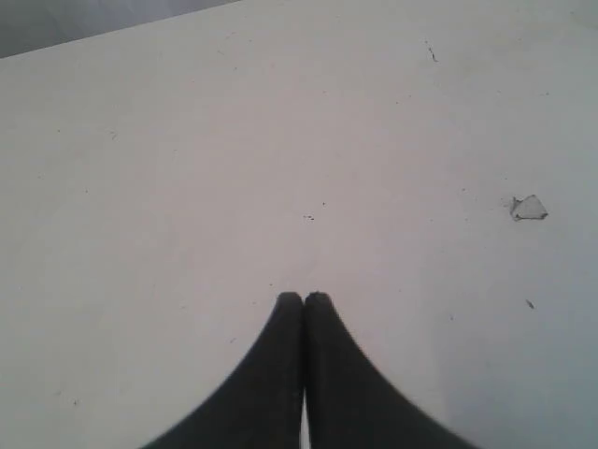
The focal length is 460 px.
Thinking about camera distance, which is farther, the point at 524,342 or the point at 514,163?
the point at 514,163

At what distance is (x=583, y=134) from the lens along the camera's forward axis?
0.317 metres

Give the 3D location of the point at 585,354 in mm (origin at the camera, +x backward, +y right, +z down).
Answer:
(-213, 132, 69)

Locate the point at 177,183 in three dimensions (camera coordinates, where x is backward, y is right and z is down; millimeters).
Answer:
(-382, -99, -16)

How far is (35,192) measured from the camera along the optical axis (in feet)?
1.383

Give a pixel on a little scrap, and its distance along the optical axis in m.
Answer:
(530,209), 0.280 m

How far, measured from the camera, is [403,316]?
0.809ft

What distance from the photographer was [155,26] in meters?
0.681

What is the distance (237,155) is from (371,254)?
0.164 meters

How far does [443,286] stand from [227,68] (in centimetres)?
36.9

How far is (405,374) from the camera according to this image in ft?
0.737

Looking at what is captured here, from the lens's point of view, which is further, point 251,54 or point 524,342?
point 251,54

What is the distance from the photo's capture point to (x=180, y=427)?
0.064 m

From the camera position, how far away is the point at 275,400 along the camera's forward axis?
2.79 inches

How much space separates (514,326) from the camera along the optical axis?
0.754ft

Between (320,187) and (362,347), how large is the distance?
132 mm

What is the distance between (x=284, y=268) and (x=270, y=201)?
0.218 feet
